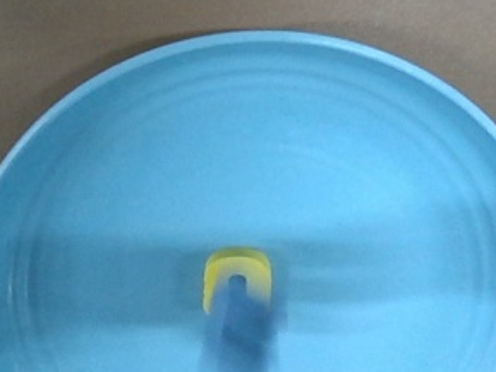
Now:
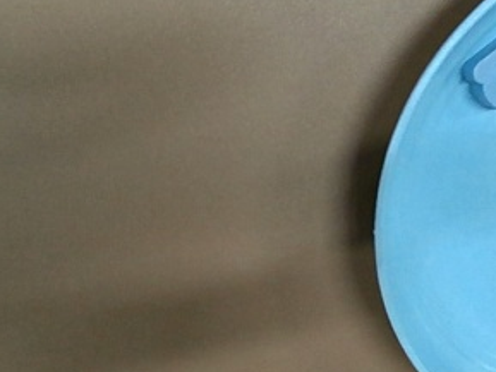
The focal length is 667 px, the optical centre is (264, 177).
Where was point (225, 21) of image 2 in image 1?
out of view
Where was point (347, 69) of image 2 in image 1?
out of view
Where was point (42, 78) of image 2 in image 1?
out of view
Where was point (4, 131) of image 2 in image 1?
out of view
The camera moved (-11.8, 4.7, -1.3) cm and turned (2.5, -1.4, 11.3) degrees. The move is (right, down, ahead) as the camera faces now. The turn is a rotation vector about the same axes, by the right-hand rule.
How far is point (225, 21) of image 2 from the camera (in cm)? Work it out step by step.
In image 1: out of view, so can't triangulate
Depth ≈ 22.3 cm
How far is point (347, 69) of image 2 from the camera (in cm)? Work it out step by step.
In image 1: out of view, so can't triangulate
Depth ≈ 23.0 cm
